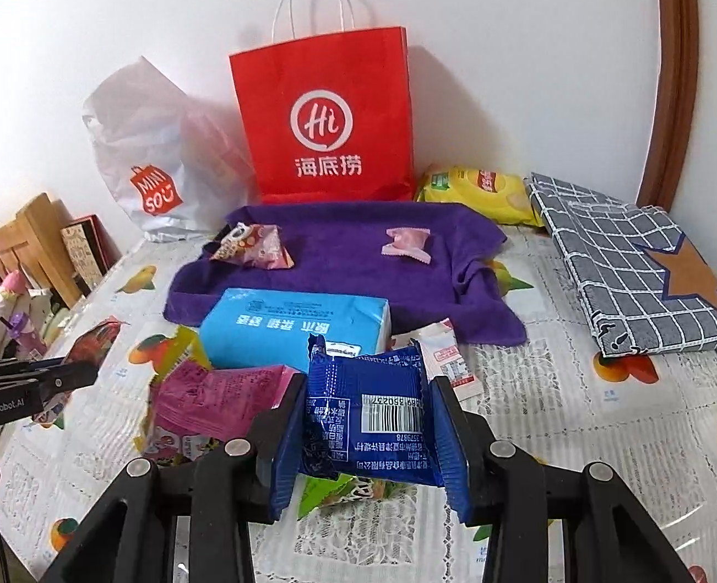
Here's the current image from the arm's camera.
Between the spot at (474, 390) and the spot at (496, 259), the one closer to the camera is the spot at (474, 390).
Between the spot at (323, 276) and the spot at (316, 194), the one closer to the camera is the spot at (323, 276).
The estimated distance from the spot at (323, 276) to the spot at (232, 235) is 12.4 cm.
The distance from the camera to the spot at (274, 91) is 37.6 cm.
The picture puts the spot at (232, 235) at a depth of 38.8 cm.
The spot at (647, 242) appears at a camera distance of 35.8 cm.
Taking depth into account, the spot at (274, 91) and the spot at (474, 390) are 41.4 cm apart.
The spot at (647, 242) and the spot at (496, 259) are 25.9 cm apart.
